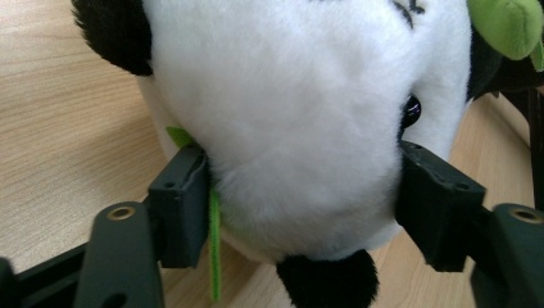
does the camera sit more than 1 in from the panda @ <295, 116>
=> yes
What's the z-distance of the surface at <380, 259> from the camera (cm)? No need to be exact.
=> Approximately 17 cm.
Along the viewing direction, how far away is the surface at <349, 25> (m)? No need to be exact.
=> 0.07 m, roughly.
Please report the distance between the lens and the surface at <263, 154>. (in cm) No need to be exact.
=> I'd estimate 8 cm.
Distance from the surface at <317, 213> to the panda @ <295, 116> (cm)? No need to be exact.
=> roughly 3 cm
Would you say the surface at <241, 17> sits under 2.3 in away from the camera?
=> no
